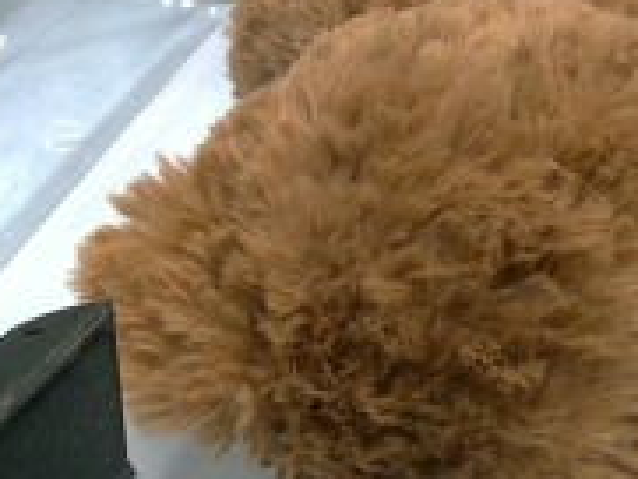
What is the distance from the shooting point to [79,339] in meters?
0.09

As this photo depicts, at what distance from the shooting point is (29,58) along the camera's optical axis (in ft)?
1.19

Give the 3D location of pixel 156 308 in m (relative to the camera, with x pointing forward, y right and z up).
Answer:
(0.123, -0.025, -0.011)

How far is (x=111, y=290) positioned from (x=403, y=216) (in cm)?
5.7

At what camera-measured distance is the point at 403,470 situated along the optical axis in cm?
10.4

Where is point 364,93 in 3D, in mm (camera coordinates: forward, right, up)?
(115, 7, 22)

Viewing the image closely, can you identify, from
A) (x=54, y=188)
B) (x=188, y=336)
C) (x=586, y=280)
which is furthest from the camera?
(x=54, y=188)

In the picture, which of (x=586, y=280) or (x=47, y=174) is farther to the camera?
(x=47, y=174)

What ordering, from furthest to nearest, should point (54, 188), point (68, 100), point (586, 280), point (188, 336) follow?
point (68, 100) → point (54, 188) → point (188, 336) → point (586, 280)

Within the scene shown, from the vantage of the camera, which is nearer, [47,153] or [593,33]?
[593,33]

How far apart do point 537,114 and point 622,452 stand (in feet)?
0.15

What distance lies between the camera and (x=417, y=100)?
109mm

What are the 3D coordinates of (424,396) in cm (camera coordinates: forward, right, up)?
(9.7, 1.4, -2.0)

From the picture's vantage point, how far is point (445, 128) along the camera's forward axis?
102mm

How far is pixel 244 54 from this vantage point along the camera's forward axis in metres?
0.24

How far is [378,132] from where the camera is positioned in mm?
106

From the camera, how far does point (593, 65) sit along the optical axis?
4.15 inches

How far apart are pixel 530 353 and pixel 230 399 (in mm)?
46

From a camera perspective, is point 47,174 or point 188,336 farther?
point 47,174

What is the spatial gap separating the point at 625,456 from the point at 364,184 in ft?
0.16

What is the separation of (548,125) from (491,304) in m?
0.03

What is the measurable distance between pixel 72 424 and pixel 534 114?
2.68 inches

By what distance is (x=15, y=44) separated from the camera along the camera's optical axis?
1.213 feet
